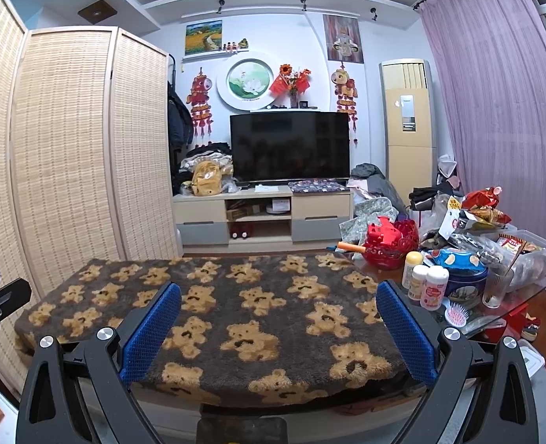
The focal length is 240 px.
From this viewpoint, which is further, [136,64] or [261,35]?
[261,35]

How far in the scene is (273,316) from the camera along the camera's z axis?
534 mm

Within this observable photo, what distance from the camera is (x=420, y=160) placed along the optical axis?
1759 millimetres

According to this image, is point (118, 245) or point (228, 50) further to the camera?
point (228, 50)

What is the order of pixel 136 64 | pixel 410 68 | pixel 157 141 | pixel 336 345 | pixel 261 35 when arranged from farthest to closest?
pixel 261 35 > pixel 410 68 > pixel 157 141 > pixel 136 64 > pixel 336 345

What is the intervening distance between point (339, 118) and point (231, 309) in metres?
2.015

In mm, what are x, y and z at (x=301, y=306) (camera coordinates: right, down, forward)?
(68, 207, 565)

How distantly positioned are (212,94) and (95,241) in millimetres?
1839

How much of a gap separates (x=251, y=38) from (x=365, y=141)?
62.45 inches

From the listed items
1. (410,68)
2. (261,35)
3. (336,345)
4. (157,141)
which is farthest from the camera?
(261,35)

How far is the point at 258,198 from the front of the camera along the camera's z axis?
1998 mm

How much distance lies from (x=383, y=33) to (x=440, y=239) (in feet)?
8.495

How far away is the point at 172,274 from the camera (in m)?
0.745

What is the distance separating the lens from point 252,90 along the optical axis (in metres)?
2.096

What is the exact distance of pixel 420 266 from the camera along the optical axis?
540 mm

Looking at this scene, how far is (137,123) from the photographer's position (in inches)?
39.95

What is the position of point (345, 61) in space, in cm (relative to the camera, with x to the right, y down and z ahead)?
(74.0, -164.3, 199.7)

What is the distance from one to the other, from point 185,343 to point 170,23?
2.983 meters

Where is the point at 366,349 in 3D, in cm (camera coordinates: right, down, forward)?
(18.1, 24.8, 39.8)

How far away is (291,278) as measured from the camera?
707 mm

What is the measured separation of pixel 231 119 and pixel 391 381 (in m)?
2.163

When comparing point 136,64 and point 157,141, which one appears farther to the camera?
point 157,141

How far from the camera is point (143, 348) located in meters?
0.077
